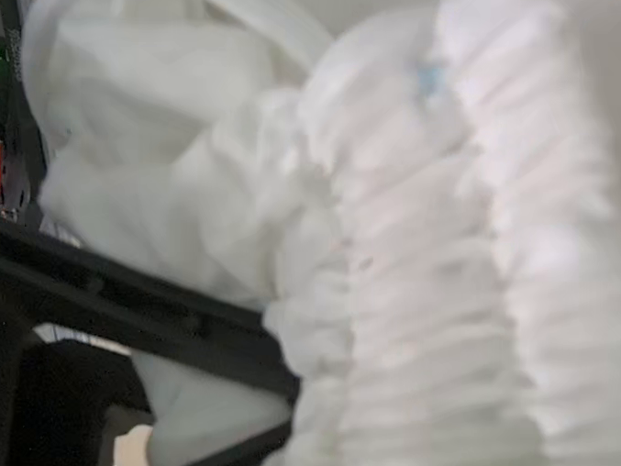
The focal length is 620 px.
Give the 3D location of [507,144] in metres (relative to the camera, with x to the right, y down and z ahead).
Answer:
(0.018, -0.007, 0.055)

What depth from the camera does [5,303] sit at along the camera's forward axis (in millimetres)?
87

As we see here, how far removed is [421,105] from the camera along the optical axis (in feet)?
0.194

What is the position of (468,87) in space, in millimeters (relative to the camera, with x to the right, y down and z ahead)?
(14, -12, 58)

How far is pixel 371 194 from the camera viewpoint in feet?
0.200

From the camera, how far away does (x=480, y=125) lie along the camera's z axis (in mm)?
57

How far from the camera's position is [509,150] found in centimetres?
5.5

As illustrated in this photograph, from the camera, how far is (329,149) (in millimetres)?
63

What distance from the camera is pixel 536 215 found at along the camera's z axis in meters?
0.054

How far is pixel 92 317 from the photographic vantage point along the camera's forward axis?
0.087 meters

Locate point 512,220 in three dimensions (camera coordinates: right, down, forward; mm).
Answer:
(18, -1, 55)

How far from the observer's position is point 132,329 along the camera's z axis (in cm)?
8.8
